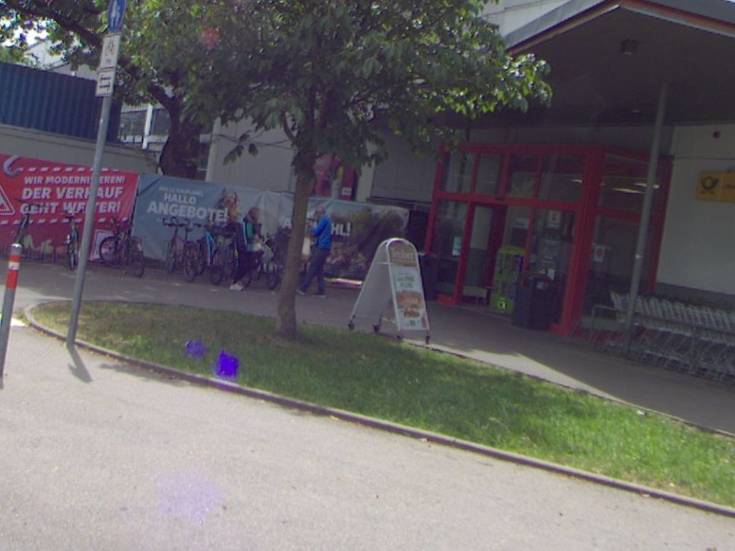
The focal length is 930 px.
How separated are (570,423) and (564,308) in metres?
11.0

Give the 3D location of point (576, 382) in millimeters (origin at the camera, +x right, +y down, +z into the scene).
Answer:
(2449, 1215, 12127)

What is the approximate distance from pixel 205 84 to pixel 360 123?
191cm

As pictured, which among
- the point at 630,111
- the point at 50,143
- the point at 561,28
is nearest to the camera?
the point at 561,28

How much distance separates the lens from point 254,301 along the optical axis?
54.1 ft

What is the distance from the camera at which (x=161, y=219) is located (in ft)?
64.9

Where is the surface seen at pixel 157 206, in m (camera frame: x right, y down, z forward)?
(-4.53, -1.41, 19.71)

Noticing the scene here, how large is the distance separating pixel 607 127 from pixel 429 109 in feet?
33.3

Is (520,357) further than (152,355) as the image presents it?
Yes

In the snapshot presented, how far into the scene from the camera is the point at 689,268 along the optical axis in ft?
63.0

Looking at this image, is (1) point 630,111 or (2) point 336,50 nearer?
(2) point 336,50

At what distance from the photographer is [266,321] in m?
13.2

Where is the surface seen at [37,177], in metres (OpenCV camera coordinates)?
(-6.78, -1.91, 18.36)

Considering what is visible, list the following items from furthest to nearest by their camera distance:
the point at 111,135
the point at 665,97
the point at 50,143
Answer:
the point at 111,135 > the point at 50,143 > the point at 665,97

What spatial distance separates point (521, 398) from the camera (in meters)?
9.37

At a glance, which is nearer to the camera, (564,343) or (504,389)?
(504,389)

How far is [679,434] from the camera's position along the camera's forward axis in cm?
896

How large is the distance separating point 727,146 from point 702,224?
1.49m

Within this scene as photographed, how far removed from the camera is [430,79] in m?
9.79

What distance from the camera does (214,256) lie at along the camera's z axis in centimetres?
1892

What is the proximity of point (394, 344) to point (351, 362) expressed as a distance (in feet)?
10.6

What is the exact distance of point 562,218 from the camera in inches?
763

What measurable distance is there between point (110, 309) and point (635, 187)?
12462mm
